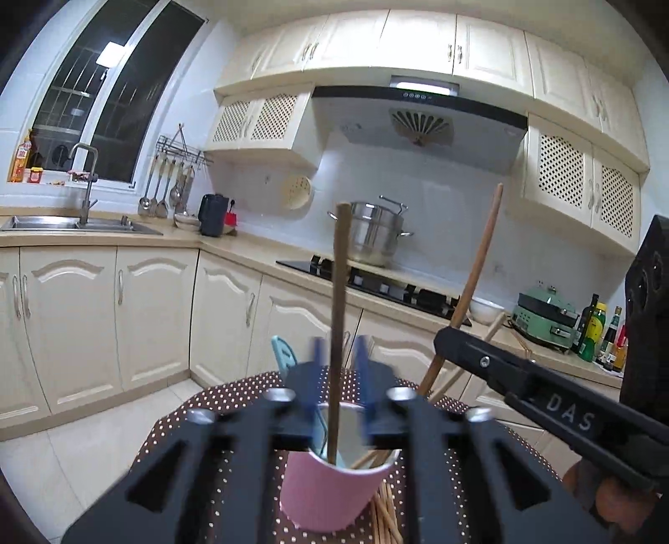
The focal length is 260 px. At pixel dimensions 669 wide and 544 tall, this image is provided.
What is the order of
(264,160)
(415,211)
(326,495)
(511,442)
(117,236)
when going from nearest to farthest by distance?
(511,442) < (326,495) < (117,236) < (415,211) < (264,160)

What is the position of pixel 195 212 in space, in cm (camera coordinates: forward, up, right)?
(155.5, 47.1, -97.7)

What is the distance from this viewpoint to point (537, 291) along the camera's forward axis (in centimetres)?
83.3

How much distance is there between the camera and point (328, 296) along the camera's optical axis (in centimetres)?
84.0

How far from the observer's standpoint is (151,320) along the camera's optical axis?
91.2 centimetres

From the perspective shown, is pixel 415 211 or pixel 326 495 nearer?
pixel 326 495

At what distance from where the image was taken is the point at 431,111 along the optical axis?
2.612ft

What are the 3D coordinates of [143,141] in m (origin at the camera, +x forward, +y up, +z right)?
(1.045, 0.830, -1.154)

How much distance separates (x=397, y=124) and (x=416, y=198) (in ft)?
1.338

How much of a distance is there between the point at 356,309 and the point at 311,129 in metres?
1.041

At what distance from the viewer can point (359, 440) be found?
0.193 metres

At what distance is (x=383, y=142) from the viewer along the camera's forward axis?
1.272 meters

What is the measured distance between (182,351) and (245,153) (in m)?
1.192

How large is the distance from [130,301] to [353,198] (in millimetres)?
1232

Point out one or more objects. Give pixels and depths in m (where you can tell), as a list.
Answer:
- pale blue utensil [284, 356]: 0.172 m
- chopstick [340, 301]

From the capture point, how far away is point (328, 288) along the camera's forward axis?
842 millimetres

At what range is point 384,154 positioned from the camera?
4.324 feet

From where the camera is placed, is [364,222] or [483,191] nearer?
[364,222]
